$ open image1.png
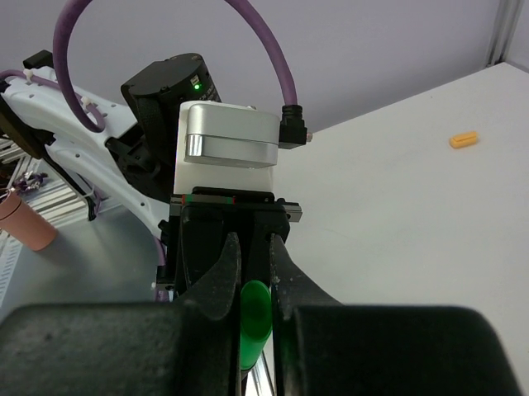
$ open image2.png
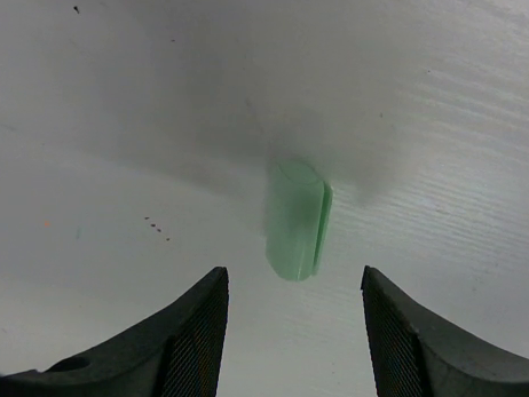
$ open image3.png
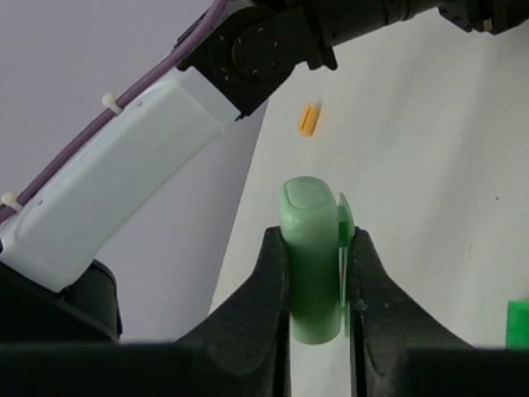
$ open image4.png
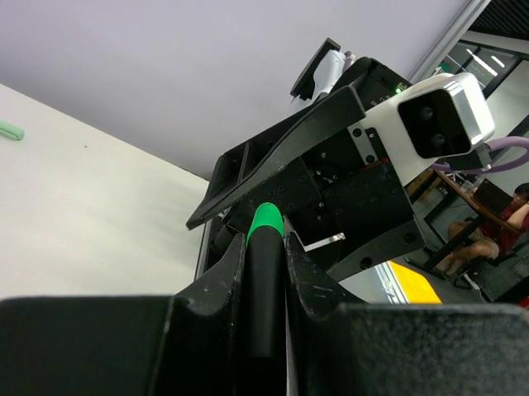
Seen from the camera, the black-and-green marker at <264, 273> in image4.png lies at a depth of 107 millimeters.
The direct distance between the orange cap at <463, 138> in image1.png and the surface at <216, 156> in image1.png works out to 602 millimeters.
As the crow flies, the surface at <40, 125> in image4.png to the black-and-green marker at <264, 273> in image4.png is 700 millimeters.
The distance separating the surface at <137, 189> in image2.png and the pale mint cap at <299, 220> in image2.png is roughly 65 millimeters.
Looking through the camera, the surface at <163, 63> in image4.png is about 711 millimeters away.
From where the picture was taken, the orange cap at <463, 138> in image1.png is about 589 millimeters away.
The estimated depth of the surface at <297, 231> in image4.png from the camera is 254 millimeters.
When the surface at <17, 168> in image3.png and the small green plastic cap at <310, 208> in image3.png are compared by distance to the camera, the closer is the small green plastic cap at <310, 208> in image3.png.
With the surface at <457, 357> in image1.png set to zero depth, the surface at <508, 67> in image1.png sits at 678 millimeters.
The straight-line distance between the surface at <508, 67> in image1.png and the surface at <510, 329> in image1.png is 605 millimeters.
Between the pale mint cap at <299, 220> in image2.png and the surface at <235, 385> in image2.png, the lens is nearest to the pale mint cap at <299, 220> in image2.png.
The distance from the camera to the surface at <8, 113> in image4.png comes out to 600 millimeters.
